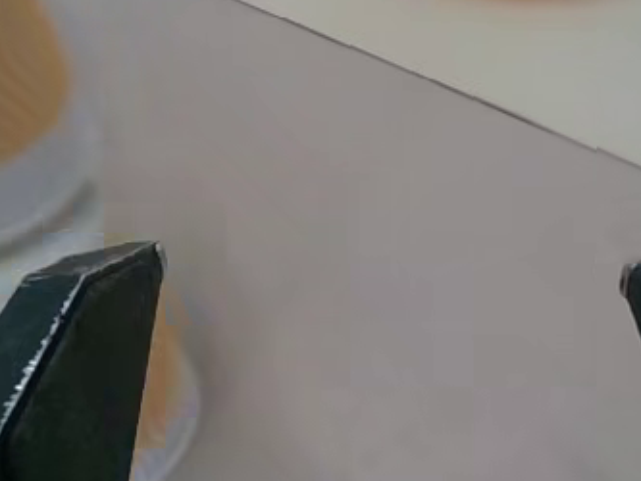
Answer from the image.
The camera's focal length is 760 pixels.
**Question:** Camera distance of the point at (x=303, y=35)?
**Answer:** approx. 0.404 meters

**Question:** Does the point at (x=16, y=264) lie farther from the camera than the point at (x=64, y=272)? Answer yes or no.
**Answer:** yes

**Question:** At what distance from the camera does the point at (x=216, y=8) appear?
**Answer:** approx. 0.424 meters

